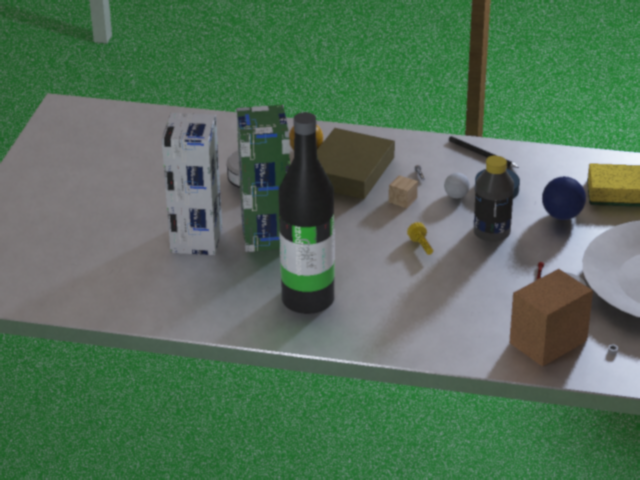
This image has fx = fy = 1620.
* **the bottle at pixel (493, 201) - width:** 0.06 metres
* **width of the cube at pixel (403, 191):** 0.04 metres
* **the bottle at pixel (493, 201) longest visible dimension:** 0.13 metres
* **straight-line distance the bolt at pixel (419, 236) to the ball at pixel (456, 185):** 0.13 metres
